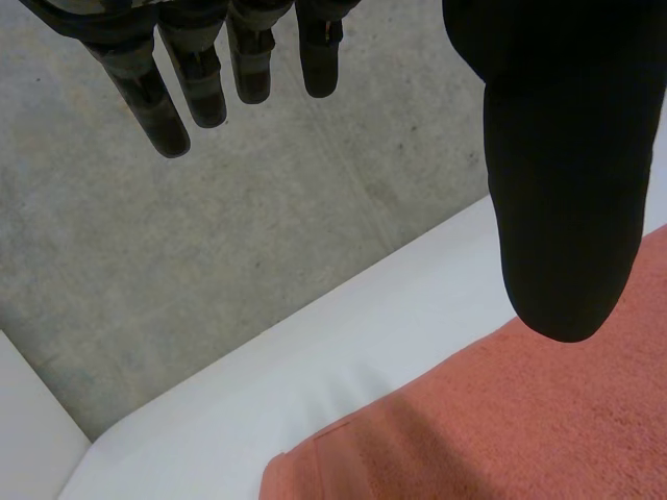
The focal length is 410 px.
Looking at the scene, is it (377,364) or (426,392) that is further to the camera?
(377,364)

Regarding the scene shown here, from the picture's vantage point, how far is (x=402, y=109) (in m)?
0.693

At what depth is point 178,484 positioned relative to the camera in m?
0.368

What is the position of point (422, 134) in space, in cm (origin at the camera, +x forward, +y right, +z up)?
(70.6, 15.2, 20.5)

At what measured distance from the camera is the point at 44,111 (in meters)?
0.573

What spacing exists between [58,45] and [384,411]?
2.119 ft

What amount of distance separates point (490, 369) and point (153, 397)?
554mm

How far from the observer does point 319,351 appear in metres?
0.479

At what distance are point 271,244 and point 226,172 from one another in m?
0.133

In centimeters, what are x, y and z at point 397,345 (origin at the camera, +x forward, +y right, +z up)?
(39.5, 6.1, -8.9)

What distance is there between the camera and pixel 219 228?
2.118 ft

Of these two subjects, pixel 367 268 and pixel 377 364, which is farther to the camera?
pixel 367 268

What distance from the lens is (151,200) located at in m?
0.618

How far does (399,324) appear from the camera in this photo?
433 mm

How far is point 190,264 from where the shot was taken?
0.641 metres

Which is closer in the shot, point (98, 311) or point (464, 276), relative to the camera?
point (464, 276)

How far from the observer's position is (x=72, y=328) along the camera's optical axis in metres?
0.612

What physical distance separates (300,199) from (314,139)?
100 mm

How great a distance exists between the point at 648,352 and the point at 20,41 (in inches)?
30.61

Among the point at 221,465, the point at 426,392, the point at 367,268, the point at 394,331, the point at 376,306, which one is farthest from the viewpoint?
the point at 367,268

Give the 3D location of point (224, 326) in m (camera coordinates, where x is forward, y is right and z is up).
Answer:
(0.664, -0.178, -0.119)

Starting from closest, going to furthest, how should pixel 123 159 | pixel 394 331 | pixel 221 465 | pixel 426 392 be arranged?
pixel 426 392 → pixel 221 465 → pixel 394 331 → pixel 123 159

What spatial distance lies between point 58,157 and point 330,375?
502 millimetres
